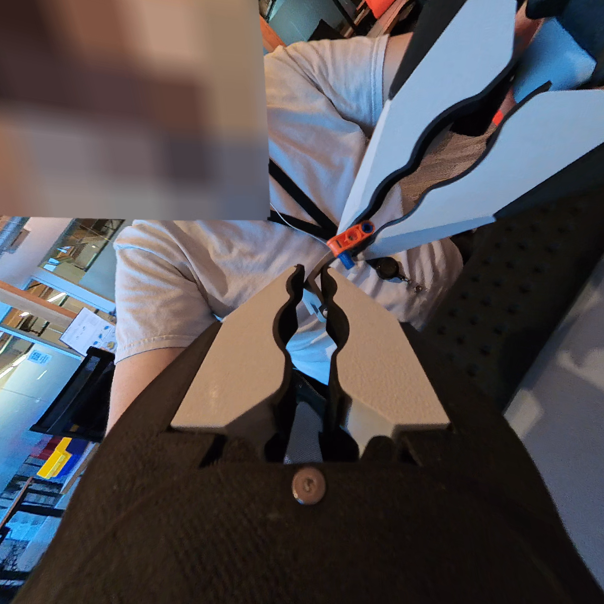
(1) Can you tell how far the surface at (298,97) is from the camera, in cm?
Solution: 37.2 cm
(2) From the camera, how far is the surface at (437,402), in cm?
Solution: 6.8 cm
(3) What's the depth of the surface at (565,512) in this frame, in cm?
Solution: 16.8 cm
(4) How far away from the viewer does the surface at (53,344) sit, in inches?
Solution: 195.9 in
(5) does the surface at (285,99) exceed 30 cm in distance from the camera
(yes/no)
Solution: Yes
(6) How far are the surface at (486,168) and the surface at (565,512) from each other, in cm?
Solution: 21.3 cm
